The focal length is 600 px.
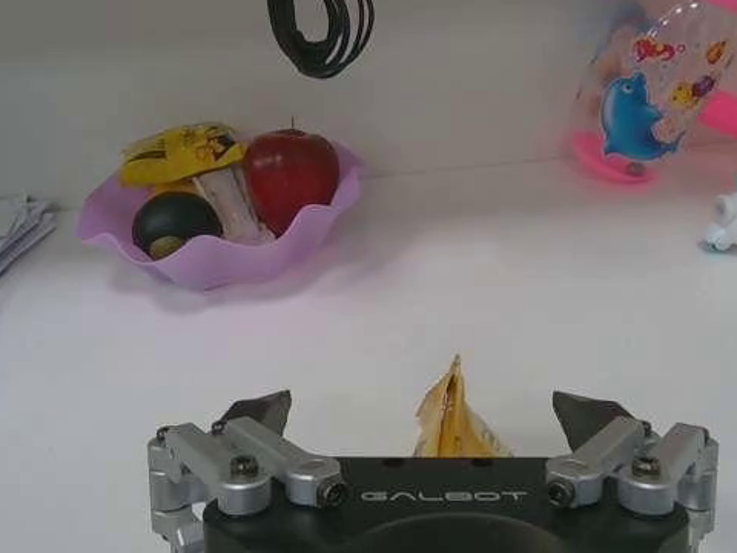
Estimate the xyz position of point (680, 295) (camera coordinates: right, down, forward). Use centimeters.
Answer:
(20.5, 1.3, 38.4)

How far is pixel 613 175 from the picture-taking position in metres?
0.53

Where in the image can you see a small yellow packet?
[450, 424]

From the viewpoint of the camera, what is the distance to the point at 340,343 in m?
0.38

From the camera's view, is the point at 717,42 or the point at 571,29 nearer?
the point at 717,42

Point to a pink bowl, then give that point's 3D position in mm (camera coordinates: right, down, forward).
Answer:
[224,223], at (-109, -41, 464)

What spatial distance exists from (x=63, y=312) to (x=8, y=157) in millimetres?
226

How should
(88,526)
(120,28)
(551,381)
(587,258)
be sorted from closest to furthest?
(88,526), (551,381), (587,258), (120,28)

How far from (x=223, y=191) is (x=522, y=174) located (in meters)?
0.28

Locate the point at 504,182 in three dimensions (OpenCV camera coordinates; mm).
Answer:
(127, -88, 555)

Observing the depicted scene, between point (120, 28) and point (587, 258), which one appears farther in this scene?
point (120, 28)

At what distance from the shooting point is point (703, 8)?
1.421ft

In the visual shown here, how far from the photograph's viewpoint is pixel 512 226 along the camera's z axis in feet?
1.58

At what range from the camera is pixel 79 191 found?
0.59m

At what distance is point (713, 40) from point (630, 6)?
0.10m

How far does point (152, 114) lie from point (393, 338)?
33.4 cm

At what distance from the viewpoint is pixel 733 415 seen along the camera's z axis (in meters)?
0.30

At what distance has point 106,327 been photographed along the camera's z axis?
1.369 feet

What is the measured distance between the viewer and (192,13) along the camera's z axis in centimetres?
50.9
